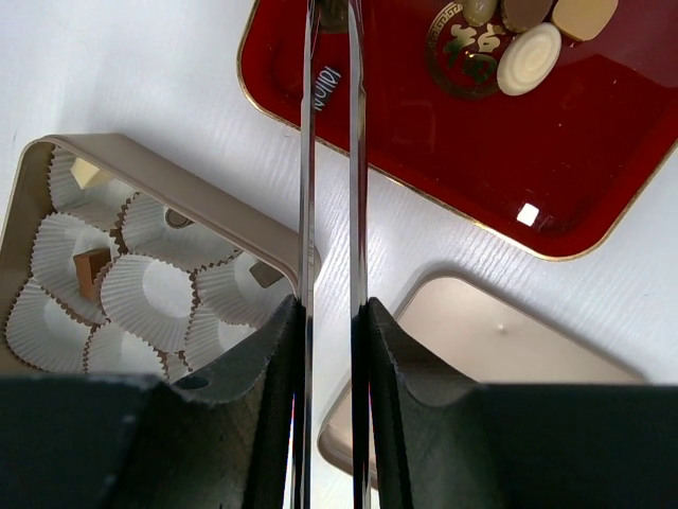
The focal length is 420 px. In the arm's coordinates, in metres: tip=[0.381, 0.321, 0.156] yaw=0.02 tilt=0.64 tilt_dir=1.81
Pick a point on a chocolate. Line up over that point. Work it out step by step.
Chocolate: pixel (521, 15)
Where the gripper would land: (368, 231)
Error right in the picture ~ 0.078 m
Error up in the picture ~ 0.122 m
Picture right, in the arm's axes = (cos(yaw), sin(yaw)) = (cos(0.02), sin(0.02)) = (1.000, 0.020)
Picture up, in the arm's axes = (-sin(yaw), cos(yaw)) = (-0.020, 1.000)
Move = error right * picture right + error up * picture up = 0.078 * (1.000, 0.020) + 0.122 * (-0.020, 1.000) = (0.076, 0.124) m
New position = tip + move = (0.381, 0.321) + (0.076, 0.124) = (0.457, 0.445) m
Distance to move = sqrt(0.076**2 + 0.124**2) = 0.145 m
Already lined up (within 0.02 m)? 0.145 >= 0.02, so no
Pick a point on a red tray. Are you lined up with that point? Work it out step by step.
Red tray: pixel (566, 153)
Where the gripper would land: (368, 231)
Error right in the picture ~ 0.116 m
Error up in the picture ~ 0.053 m
Picture right, in the arm's axes = (cos(yaw), sin(yaw)) = (cos(0.02), sin(0.02)) = (1.000, 0.020)
Picture up, in the arm's axes = (-sin(yaw), cos(yaw)) = (-0.020, 1.000)
Move = error right * picture right + error up * picture up = 0.116 * (1.000, 0.020) + 0.053 * (-0.020, 1.000) = (0.115, 0.055) m
New position = tip + move = (0.381, 0.321) + (0.115, 0.055) = (0.496, 0.376) m
Distance to move = sqrt(0.115**2 + 0.055**2) = 0.127 m
Lined up (within 0.02 m)? 0.127 >= 0.02, so no
